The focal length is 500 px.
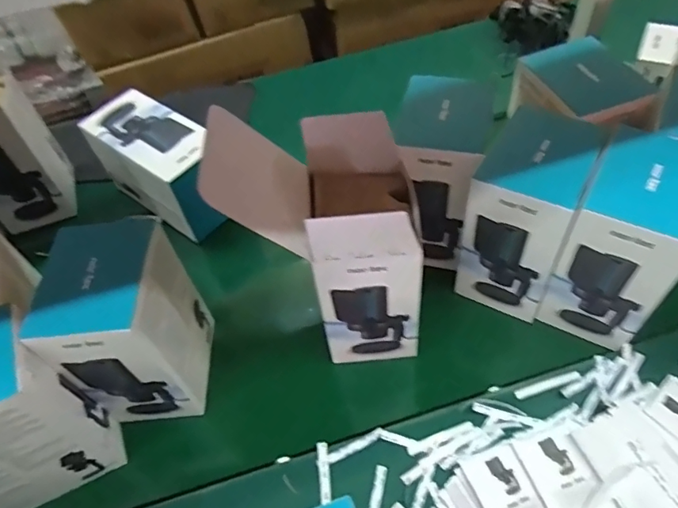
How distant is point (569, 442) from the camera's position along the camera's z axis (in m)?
0.567

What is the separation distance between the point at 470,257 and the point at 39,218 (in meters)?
0.776

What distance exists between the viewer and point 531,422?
61.5cm

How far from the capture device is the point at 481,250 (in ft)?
2.119

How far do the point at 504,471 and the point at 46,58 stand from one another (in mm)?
1618

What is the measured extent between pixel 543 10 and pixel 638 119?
1.913 feet

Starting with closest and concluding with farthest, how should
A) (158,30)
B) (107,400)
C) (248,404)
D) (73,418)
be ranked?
(73,418) → (107,400) → (248,404) → (158,30)

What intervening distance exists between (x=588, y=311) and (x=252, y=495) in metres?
0.479

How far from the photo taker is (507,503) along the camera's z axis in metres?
0.546

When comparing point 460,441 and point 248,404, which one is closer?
point 460,441

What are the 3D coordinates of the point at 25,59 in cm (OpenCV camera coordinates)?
(-90.2, -56.0, 146.1)

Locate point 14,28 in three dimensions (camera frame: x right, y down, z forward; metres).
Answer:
(-0.875, -0.608, 1.370)

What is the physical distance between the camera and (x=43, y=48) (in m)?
1.483

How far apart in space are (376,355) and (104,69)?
91.4cm

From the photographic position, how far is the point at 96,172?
106.0 centimetres

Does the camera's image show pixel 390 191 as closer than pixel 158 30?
Yes

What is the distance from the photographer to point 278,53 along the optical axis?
45.79 inches

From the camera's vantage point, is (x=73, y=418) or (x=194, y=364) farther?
(x=194, y=364)

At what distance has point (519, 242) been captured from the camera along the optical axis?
60.5cm

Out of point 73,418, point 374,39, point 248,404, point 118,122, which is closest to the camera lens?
point 73,418

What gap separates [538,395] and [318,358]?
305mm

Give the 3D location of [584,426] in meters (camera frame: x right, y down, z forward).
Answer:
(0.281, 0.199, 0.572)

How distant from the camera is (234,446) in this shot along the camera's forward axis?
0.727m
